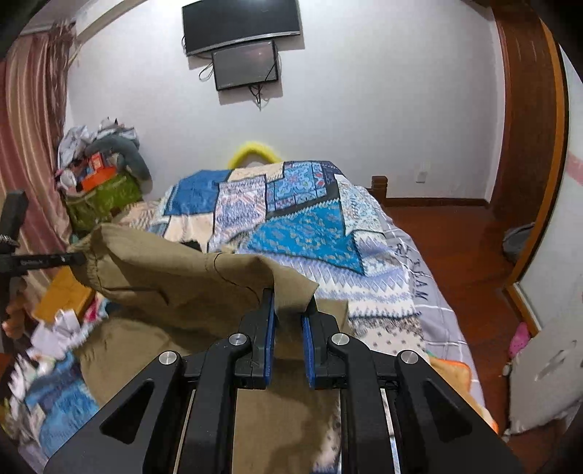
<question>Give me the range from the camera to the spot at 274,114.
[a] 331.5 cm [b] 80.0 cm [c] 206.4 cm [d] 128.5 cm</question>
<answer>d</answer>
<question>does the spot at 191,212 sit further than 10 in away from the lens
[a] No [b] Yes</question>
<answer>b</answer>
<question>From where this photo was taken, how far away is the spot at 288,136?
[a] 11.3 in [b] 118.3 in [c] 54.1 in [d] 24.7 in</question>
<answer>c</answer>
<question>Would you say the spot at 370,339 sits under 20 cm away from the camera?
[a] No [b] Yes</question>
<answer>a</answer>
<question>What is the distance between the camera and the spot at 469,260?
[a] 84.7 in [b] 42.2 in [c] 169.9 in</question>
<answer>b</answer>
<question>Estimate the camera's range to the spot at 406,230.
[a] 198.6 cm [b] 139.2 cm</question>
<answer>b</answer>
